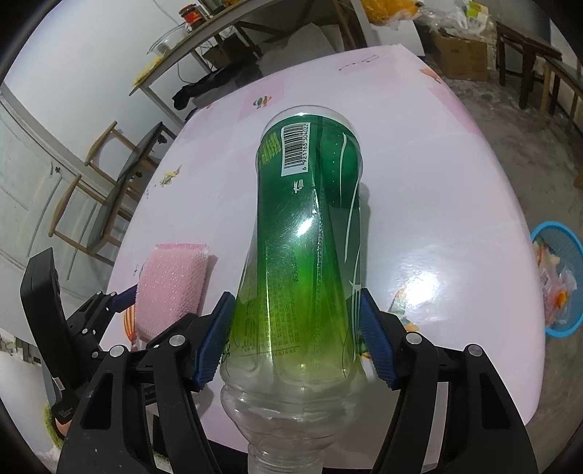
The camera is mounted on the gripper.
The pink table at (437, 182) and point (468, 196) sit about 1 in from each other.
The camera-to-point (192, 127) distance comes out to 17 in.
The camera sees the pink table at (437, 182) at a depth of 6 in.
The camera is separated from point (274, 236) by 4 in.
